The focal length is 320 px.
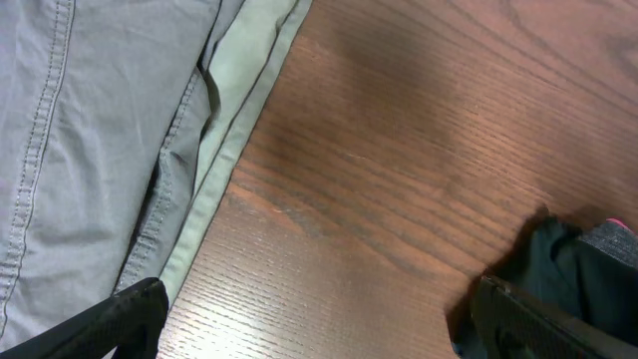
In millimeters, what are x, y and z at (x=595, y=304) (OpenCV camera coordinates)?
(210, 96, 246)

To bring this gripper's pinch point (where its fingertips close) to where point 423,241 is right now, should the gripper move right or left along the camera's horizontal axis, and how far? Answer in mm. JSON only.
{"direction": "right", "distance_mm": 79}

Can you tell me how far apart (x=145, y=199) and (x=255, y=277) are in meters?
0.09

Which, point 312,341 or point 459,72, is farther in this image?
point 459,72

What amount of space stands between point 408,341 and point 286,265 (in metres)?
0.11

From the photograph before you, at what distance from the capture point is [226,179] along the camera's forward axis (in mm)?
234

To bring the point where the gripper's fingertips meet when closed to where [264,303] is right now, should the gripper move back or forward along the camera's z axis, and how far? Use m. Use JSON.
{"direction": "forward", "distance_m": 0.137}

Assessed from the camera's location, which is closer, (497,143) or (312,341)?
(312,341)

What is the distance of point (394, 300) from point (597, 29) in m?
0.30

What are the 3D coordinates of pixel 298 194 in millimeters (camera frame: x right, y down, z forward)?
(-17, 11, 243)

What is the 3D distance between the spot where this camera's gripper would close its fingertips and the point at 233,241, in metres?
0.15

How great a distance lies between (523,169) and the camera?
0.26m

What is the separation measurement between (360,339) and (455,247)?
10.0cm

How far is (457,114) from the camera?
0.26m

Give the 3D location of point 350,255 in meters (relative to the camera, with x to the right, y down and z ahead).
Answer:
(0.022, 0.057, 0.242)

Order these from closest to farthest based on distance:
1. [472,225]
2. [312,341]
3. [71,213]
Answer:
1. [71,213]
2. [312,341]
3. [472,225]

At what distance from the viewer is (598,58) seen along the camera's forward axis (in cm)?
28.4

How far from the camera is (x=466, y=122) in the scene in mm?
264

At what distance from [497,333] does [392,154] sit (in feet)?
0.60

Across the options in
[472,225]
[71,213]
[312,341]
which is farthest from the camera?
[472,225]

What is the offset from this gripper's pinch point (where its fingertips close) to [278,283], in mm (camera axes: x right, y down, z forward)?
(-30, 42, 139)

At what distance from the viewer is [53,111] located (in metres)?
0.21

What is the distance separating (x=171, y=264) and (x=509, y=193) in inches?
10.32

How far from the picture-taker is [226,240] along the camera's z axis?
23.4cm

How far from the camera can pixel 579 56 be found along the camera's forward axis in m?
0.28

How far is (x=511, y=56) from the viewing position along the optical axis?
0.903ft

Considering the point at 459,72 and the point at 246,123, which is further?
the point at 459,72
